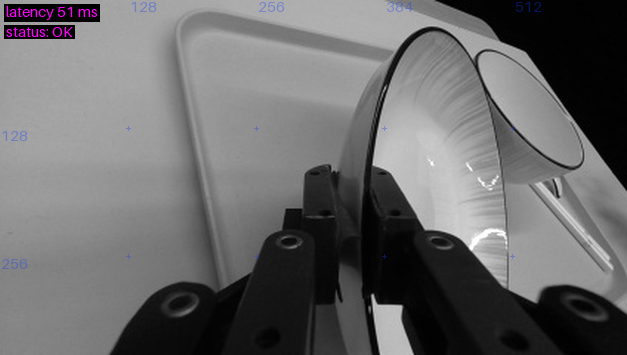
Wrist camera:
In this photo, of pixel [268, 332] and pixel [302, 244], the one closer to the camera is pixel [268, 332].
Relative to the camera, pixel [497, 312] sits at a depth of two inches.
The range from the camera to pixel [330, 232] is three inches.
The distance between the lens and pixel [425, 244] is three inches.
